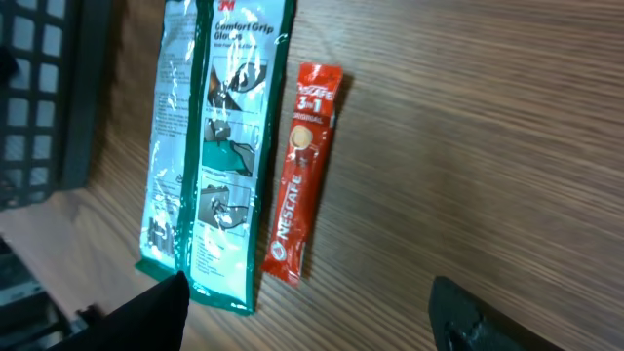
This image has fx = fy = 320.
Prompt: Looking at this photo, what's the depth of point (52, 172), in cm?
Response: 34.1 centimeters

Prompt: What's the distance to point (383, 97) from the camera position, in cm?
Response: 19.5 centimeters

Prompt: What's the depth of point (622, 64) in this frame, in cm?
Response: 14.0 centimeters

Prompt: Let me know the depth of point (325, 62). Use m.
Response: 0.213 meters

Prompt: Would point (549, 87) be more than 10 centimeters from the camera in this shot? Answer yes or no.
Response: Yes

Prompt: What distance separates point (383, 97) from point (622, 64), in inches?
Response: 4.3 inches

